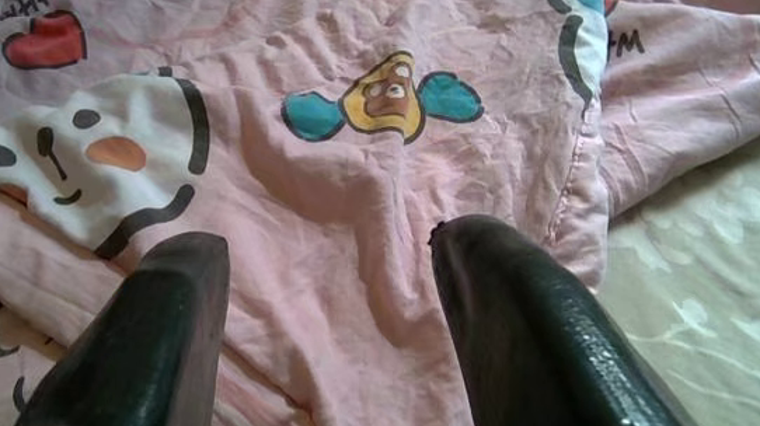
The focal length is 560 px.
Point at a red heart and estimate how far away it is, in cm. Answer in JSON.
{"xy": [46, 38], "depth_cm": 45.9}
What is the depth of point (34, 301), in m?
0.294
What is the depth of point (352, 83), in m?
0.382
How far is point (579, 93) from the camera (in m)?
0.356
